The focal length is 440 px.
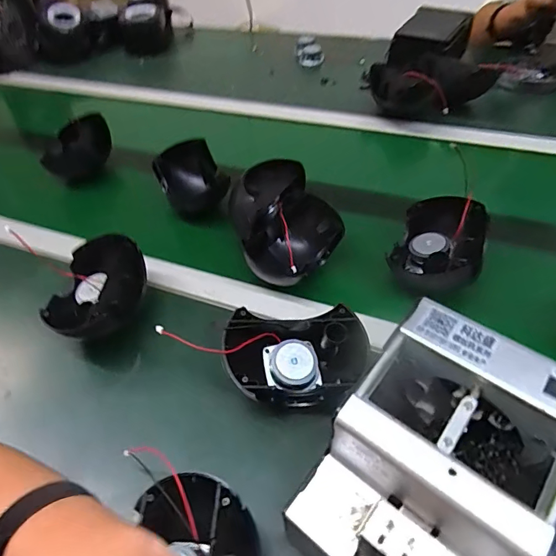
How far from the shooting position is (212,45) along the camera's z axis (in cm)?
107.4

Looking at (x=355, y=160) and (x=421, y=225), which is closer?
(x=421, y=225)

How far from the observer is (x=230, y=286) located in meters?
0.545

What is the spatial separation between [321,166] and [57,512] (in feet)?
2.506

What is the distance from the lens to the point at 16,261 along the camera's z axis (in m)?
0.586

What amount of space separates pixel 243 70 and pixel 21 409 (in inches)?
34.86

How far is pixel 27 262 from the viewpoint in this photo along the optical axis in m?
0.581

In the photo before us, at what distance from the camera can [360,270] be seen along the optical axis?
0.612 meters

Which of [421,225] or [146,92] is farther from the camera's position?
[146,92]

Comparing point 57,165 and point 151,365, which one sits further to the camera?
point 57,165

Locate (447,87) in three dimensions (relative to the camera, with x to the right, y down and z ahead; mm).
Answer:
(283, -326, 770)

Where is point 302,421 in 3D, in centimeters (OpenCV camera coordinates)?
(2.1, 13.9, 43.6)

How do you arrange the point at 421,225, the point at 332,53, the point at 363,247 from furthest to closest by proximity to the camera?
the point at 332,53, the point at 363,247, the point at 421,225

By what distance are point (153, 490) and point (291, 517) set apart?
0.354ft

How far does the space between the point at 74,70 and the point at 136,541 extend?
1.111 meters

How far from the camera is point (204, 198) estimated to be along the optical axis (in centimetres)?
60.1

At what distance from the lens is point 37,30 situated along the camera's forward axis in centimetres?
97.2

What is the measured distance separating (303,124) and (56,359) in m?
0.604

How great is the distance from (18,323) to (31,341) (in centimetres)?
4.0

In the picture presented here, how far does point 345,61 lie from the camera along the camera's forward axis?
97.6 cm

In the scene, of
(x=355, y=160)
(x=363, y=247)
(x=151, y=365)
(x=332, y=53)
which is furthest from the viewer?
(x=332, y=53)

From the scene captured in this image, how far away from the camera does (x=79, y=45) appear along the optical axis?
1.022 meters

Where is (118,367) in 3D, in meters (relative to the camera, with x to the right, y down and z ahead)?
(-0.180, 0.100, 0.473)
